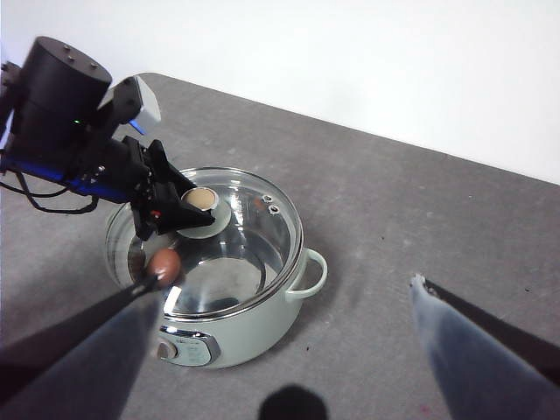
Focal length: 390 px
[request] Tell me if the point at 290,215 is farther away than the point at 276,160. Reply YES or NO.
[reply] NO.
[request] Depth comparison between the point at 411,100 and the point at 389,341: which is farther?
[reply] The point at 411,100.
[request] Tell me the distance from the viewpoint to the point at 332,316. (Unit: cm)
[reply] ~57.1 cm.
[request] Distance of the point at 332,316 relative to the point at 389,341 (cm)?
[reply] ~8.4 cm.
